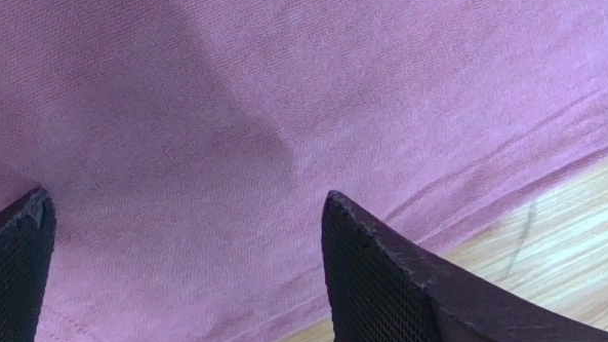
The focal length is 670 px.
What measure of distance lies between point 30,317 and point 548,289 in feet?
0.58

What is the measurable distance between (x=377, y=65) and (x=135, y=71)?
0.177ft

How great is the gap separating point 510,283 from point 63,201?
151 millimetres

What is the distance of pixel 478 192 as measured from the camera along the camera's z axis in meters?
0.19

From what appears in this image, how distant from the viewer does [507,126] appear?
17.8 cm

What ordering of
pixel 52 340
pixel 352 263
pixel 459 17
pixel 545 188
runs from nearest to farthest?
pixel 352 263
pixel 459 17
pixel 52 340
pixel 545 188

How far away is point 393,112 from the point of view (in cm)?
16.2

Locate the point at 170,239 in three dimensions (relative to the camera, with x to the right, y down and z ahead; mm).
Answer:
(-34, 17, 165)

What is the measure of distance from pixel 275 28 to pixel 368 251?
5.0 cm

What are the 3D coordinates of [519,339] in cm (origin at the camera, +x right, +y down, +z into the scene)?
(2.3, 1.8, 7.8)

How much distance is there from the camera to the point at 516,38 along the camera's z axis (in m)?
0.16

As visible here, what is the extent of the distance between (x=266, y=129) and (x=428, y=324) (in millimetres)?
74

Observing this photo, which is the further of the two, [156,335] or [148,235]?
[156,335]

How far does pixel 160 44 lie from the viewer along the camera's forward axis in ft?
0.42

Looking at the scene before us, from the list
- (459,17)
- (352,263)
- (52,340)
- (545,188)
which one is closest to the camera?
(352,263)

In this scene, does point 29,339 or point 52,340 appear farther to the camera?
point 52,340

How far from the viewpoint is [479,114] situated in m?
0.17

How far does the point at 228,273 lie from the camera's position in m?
0.18

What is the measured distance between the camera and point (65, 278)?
0.16m

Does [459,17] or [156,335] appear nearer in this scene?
[459,17]

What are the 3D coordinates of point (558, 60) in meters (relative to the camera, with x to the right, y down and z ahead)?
(0.059, -0.027, 0.168)

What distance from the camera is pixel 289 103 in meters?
0.15

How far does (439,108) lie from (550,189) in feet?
0.18
